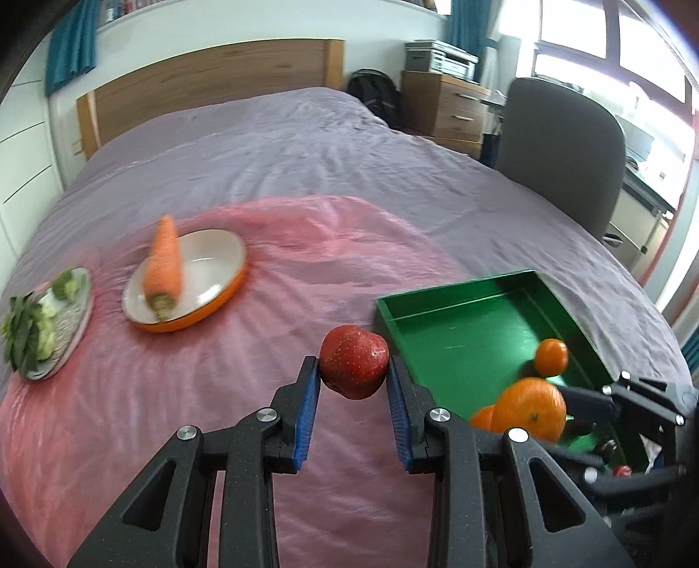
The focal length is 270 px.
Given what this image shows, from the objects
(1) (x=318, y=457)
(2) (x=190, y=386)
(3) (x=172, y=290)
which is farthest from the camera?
(3) (x=172, y=290)

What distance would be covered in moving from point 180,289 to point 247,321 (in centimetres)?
9.1

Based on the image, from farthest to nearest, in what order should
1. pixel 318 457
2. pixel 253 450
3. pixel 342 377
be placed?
pixel 318 457, pixel 342 377, pixel 253 450

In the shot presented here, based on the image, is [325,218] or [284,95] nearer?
[325,218]

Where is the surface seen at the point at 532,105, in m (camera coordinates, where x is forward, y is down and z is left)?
(0.446, -0.496, -0.479)

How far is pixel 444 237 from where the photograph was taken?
36.2 cm

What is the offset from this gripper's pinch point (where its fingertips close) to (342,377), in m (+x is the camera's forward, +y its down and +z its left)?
(-0.028, -0.003, 0.003)

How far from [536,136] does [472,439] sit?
776 mm

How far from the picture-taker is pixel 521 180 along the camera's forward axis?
0.588m

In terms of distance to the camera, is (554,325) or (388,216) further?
(388,216)

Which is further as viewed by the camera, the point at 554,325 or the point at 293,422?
the point at 554,325

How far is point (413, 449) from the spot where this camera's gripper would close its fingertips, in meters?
0.068

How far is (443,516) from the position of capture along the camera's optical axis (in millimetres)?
41

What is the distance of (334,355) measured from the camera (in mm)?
105

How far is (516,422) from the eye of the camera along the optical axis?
103 mm

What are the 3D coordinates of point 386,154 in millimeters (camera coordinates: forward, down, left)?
(647, -378, -98)

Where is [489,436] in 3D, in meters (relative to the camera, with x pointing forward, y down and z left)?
(0.067, 0.044, -0.043)

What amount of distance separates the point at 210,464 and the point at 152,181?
71.2cm

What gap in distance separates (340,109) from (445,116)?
728 millimetres

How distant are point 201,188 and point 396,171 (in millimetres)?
420

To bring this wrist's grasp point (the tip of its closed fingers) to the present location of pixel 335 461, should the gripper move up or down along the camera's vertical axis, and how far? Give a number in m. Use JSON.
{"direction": "down", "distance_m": 0.077}

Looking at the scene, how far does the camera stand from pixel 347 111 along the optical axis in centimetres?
100.1

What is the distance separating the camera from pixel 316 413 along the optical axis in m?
0.179

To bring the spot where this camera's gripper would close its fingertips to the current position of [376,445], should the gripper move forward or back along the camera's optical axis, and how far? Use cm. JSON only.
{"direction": "forward", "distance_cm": 3.6}

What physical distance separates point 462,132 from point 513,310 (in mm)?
1653

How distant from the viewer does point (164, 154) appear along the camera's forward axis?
65.5 cm

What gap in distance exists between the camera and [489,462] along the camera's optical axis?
0.200 ft
